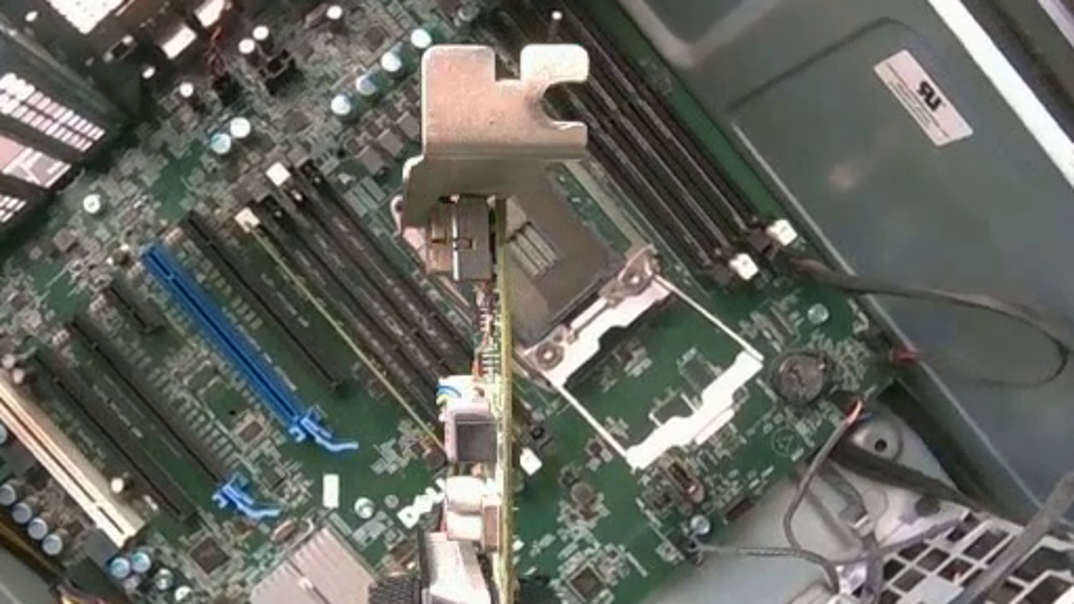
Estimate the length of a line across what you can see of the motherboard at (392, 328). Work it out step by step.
Real size ≈ 30.8 cm
Edge pixels: (116, 584), (669, 73)
Size in the image = √((669 − 116)² + (584 − 73)²) = 753 px
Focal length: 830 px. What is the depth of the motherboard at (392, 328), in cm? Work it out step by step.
Depth = focal length × real size / size in the image = 830 × 30.8 / 753 = 33.9 cm
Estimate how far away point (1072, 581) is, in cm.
28.5
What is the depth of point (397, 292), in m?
0.336
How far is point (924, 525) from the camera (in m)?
0.359
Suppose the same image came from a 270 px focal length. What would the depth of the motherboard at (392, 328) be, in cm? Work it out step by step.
Depth = focal length × real size / size in the image = 270 × 30.8 / 753 = 11.0 cm
